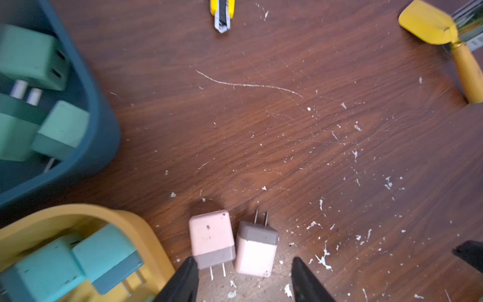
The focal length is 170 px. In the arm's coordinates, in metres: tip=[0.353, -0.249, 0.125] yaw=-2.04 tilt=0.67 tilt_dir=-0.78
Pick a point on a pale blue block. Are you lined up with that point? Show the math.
Pale blue block: at (51, 274)
Going straight down, the gripper lands at: (224, 231)
Gap right in the image: about -0.136 m
Gap up in the image: about -0.024 m
Image right, in the arm's axes = (cos(yaw), sin(yaw)) = (cos(-2.04), sin(-2.04)) = (-0.452, -0.892)
Image up, in the arm's axes = (-sin(yaw), cos(yaw)) = (0.892, -0.452)
Move = gap right * image right + gap up * image up = -0.136 * (-0.452, -0.892) + (-0.024) * (0.892, -0.452) = (0.040, 0.132) m
Goal = tip + move = (0.353, -0.249) + (0.040, 0.132) = (0.393, -0.117) m
Length of the move = sqrt(0.040^2 + 0.132^2) = 0.138 m
Lined up (within 0.02 m)? 0.138 >= 0.02, so no
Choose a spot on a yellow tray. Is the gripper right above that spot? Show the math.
Yellow tray: at (68, 215)
Going straight down, the gripper lands at: (224, 231)
Gap right in the image: about -0.108 m
Gap up in the image: about 0.021 m
Image right, in the arm's axes = (cos(yaw), sin(yaw)) = (cos(-2.04), sin(-2.04)) = (-0.452, -0.892)
Image up, in the arm's axes = (-sin(yaw), cos(yaw)) = (0.892, -0.452)
Move = gap right * image right + gap up * image up = -0.108 * (-0.452, -0.892) + 0.021 * (0.892, -0.452) = (0.068, 0.087) m
Goal = tip + move = (0.353, -0.249) + (0.068, 0.087) = (0.421, -0.162) m
Length of the move = sqrt(0.068^2 + 0.087^2) = 0.110 m
Lined up (within 0.02 m)? 0.110 >= 0.02, so no
